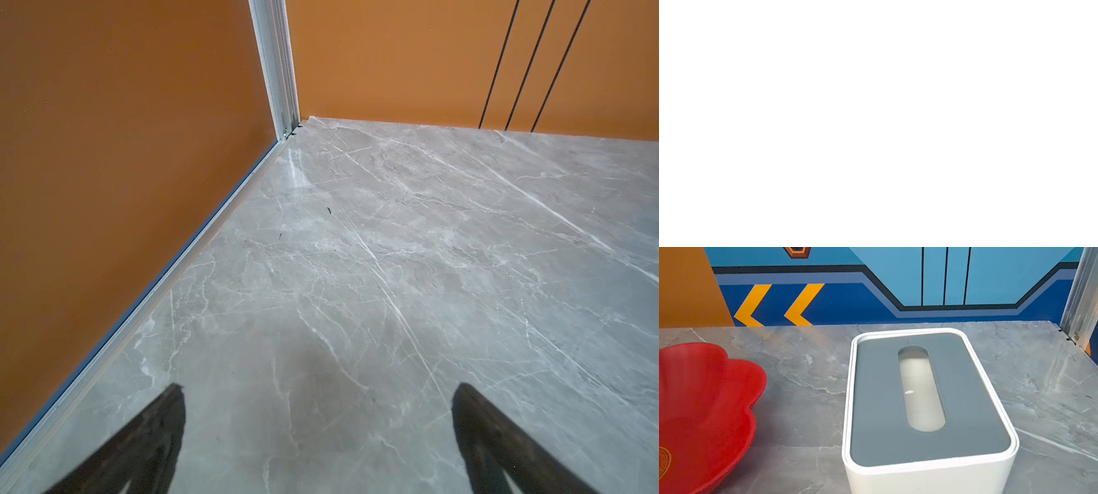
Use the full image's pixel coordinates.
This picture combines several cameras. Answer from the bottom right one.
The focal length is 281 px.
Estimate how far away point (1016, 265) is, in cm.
44.9
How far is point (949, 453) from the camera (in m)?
0.19
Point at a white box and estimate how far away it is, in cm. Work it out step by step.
Pixel: (927, 419)
Edge pixels: (843, 430), (1004, 411)
Span in pixels = √((1004 − 843)² + (430 − 411)²) = 162 px
Actual span ≈ 12.4 cm
Distance from the camera = focal length × actual span ÷ span in pixels = 281 × 12.4 ÷ 162 = 21.5 cm
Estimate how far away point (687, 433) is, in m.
0.28
